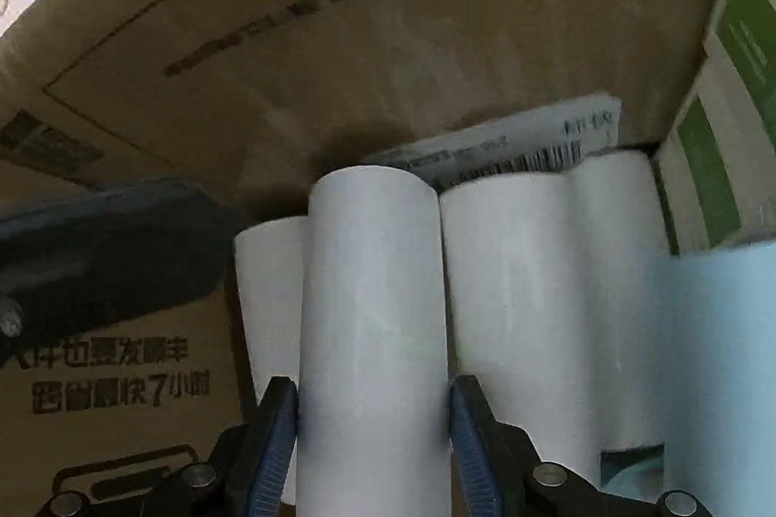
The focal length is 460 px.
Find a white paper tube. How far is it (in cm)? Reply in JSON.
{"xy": [373, 462], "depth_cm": 10.2}
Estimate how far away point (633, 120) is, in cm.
11.8
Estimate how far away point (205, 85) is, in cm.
9.2
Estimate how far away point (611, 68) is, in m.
0.10
